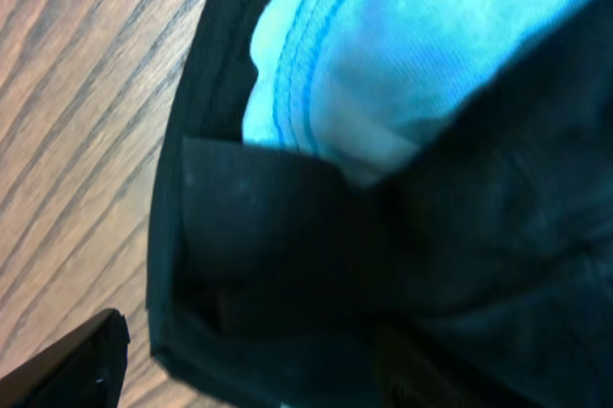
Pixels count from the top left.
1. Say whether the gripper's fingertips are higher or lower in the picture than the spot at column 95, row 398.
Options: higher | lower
higher
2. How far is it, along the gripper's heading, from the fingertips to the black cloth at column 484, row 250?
0.010 m
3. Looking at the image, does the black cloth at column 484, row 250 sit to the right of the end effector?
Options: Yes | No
Yes
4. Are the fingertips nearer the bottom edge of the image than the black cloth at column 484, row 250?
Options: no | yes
yes
